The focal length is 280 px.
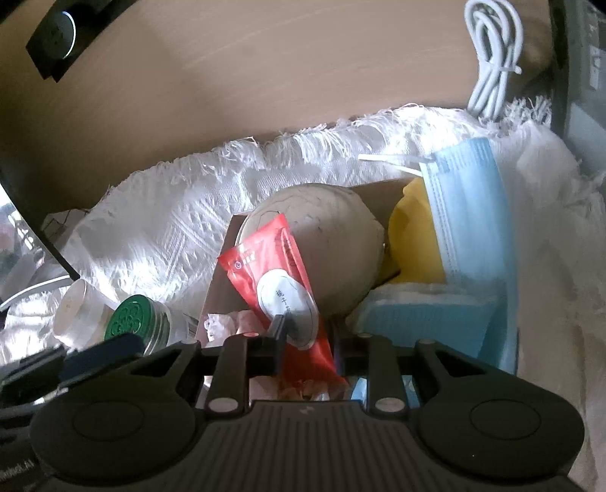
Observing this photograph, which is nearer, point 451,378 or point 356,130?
point 451,378

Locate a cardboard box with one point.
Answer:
[218, 272]

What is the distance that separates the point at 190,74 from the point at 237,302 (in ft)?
0.744

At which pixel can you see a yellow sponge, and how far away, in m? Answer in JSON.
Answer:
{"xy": [413, 234], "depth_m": 0.159}

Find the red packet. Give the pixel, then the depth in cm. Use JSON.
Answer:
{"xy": [282, 280], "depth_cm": 12.9}

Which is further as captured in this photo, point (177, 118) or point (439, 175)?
point (177, 118)

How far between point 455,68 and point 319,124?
15.1cm

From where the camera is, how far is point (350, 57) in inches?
8.19

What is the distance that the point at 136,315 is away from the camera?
0.196m

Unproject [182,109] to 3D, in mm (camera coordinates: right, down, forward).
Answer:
(-132, -156, 253)

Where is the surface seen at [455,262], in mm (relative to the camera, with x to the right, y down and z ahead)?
(81, 3, 139)

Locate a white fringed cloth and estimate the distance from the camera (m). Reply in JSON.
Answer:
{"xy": [152, 234], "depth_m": 0.303}

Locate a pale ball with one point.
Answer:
[325, 242]

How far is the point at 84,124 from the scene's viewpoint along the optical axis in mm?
252

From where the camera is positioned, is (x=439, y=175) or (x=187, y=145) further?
(x=187, y=145)

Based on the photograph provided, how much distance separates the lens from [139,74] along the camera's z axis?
0.702 ft

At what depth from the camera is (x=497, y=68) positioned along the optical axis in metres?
0.156

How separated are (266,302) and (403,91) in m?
0.232

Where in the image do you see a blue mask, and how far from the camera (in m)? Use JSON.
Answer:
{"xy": [470, 212], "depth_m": 0.127}

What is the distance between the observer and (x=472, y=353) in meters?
0.115

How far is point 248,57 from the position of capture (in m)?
0.212

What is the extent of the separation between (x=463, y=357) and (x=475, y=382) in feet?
0.045

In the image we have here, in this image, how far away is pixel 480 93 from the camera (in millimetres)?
191
